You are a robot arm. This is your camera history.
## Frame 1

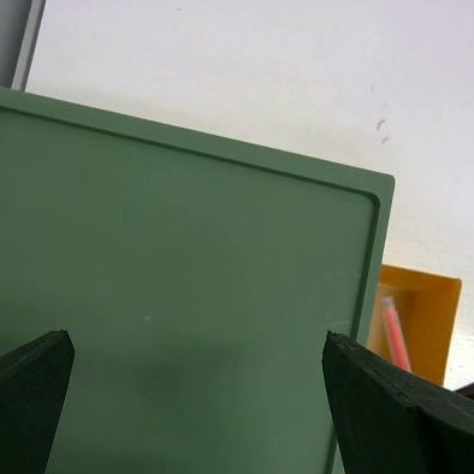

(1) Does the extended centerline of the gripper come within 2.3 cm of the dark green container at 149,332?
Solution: no
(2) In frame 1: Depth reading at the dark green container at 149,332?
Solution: The camera is separated from the dark green container at 149,332 by 21.4 cm.
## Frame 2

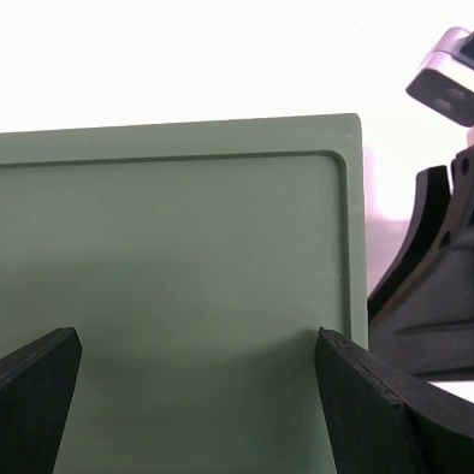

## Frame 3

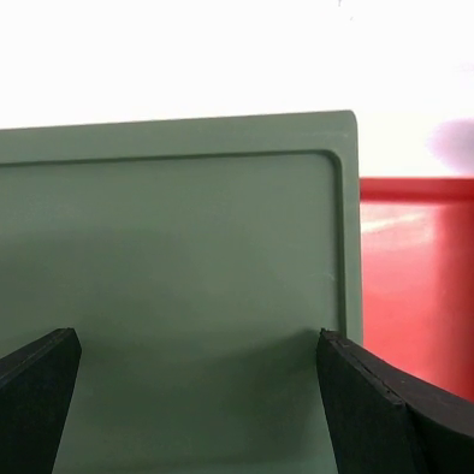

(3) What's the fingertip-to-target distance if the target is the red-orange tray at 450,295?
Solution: The distance separating the red-orange tray at 450,295 from the fingertips is 21.3 cm.
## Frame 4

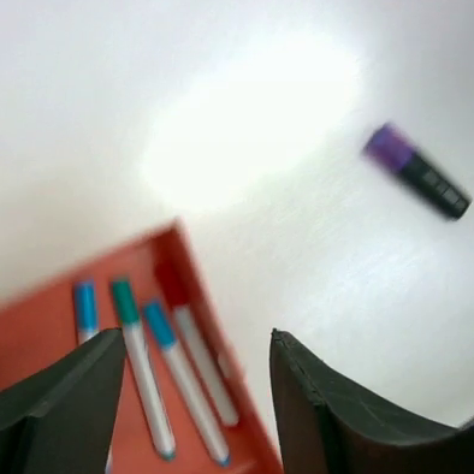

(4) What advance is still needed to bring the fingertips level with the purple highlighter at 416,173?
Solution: The approach depth from the fingertips to the purple highlighter at 416,173 is about 23.2 cm.
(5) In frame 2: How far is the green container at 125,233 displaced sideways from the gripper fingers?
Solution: To be in line with the green container at 125,233, the fingertips should slide 2.1 cm to the left.
